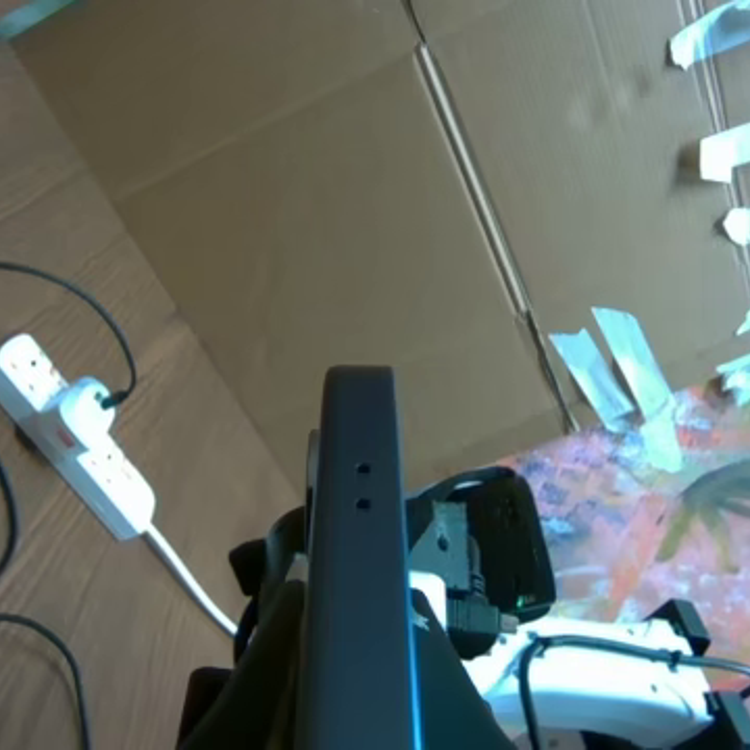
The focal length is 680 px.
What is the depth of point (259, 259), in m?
0.91
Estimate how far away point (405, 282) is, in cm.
93.3
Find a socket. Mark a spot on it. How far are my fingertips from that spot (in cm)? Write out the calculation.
Where the fingertips would meet: at (357, 615), depth ≈ 9.5 cm
Socket: at (51, 405), depth ≈ 55.5 cm
Ahead = object depth - fingertip depth = 55.5 - 9.5 = 46.0 cm
Right of the fingertips ≈ -25.7 cm
Down from the fingertips ≈ -1.0 cm
Total distance = √(ahead² + right² + down²) = √(46.0² + (-25.7)² + (-1.0)²) = 52.7 cm
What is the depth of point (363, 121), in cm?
83.2
